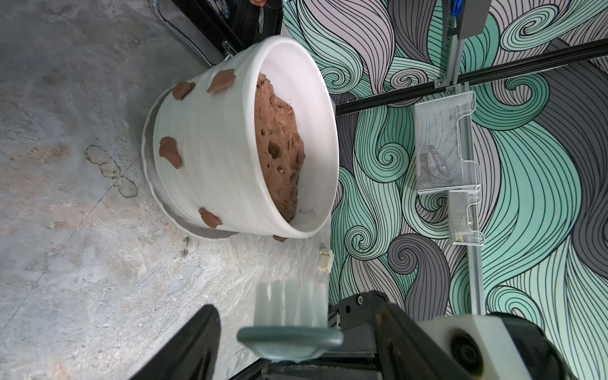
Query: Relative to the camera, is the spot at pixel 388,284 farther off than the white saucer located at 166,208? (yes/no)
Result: Yes.
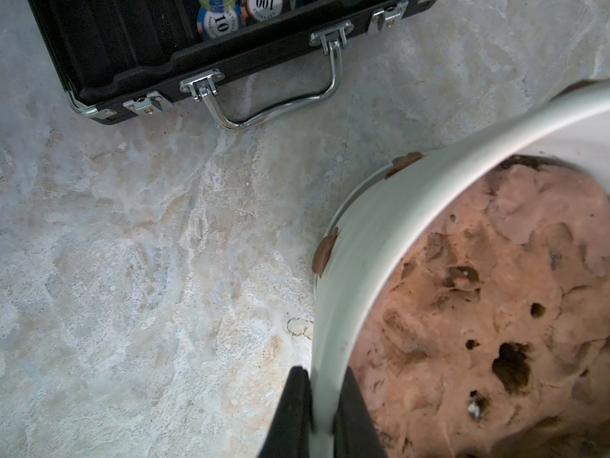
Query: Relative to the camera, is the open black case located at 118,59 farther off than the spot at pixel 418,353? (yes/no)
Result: Yes.
